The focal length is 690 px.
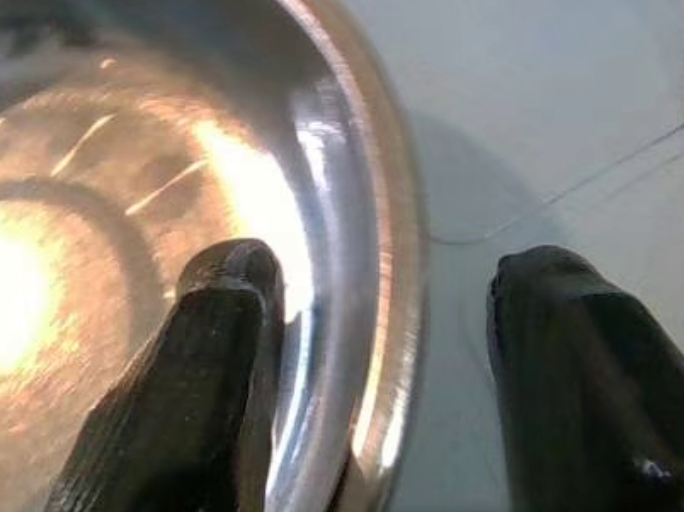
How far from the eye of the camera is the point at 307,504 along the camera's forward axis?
0.09 m

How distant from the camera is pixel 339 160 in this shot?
0.11m

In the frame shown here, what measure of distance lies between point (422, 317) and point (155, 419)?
35 mm

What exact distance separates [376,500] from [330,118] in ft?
0.20

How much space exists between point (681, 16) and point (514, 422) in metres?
0.08

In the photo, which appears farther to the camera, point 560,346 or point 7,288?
point 7,288

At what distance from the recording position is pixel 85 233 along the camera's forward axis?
13.5cm

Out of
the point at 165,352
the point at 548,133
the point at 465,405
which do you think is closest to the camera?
the point at 165,352

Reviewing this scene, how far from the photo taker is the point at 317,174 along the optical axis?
11.9 centimetres

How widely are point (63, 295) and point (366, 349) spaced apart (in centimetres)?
6.8

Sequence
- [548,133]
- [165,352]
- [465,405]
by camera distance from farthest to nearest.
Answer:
[548,133]
[465,405]
[165,352]

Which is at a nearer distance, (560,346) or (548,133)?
(560,346)

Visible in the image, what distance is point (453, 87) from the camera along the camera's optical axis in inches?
5.19

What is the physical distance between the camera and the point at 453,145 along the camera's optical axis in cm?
12.5

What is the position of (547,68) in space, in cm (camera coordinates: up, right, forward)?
(3.5, 3.9, 13.0)

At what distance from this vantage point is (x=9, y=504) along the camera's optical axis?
11.1 cm

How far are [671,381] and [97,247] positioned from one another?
0.337 feet

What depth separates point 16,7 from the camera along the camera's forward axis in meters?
0.14

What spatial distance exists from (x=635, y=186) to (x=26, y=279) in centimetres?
11.3

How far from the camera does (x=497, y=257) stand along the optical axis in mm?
111

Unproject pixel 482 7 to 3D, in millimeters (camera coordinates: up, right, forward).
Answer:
(52, 29, 142)

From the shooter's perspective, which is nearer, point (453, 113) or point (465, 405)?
point (465, 405)

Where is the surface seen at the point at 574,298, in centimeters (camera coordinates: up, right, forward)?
(-0.5, 2.8, 8.3)
